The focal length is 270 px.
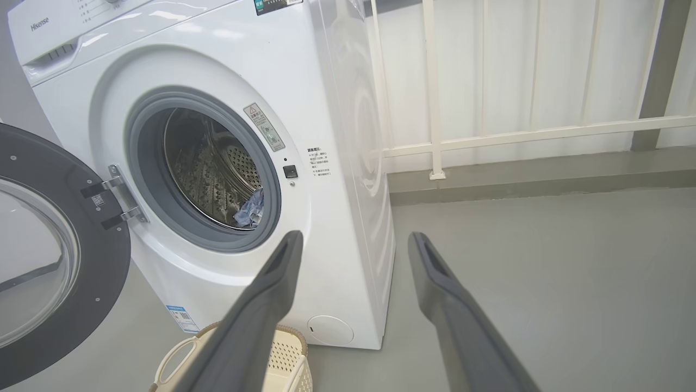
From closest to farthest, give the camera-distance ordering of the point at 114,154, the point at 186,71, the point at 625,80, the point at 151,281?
the point at 186,71, the point at 114,154, the point at 151,281, the point at 625,80

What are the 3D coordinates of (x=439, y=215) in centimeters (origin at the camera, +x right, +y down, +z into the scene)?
(39.5, -0.8, 114.5)

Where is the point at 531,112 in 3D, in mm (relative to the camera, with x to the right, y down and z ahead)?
(803, -456, 1140)

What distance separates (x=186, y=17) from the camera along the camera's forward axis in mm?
363

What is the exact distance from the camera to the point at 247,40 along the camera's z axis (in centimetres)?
36.0

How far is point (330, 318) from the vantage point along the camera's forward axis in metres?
0.599

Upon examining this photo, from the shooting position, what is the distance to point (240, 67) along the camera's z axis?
380 millimetres

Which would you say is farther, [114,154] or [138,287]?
[138,287]

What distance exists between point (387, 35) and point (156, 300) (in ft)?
4.734

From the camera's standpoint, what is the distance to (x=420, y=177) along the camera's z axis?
1.372 meters

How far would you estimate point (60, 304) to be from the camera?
485 mm

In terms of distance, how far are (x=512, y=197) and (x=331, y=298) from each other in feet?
3.261

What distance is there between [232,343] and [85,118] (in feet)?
2.218

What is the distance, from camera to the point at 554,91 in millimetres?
1095

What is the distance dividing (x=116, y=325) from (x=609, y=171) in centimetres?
198.8

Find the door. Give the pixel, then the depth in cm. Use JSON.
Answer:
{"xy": [103, 256], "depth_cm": 54.1}

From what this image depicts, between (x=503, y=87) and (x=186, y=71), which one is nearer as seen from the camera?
(x=186, y=71)

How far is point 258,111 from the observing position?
424 mm
